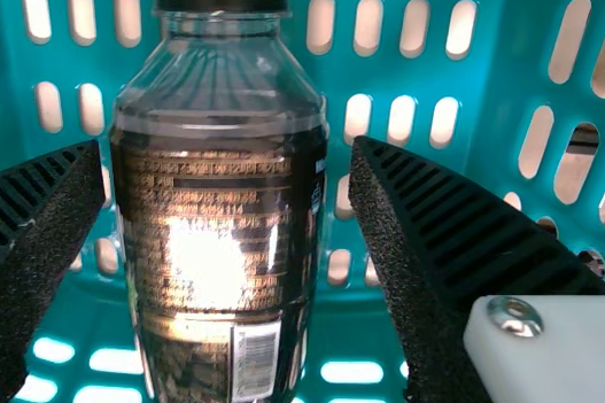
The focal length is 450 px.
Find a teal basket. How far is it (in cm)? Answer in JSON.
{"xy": [425, 30], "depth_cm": 17.3}
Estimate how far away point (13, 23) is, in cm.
17.7
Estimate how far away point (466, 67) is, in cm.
17.8
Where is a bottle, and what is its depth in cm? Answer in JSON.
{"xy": [218, 131], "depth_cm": 11.7}
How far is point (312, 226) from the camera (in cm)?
13.6
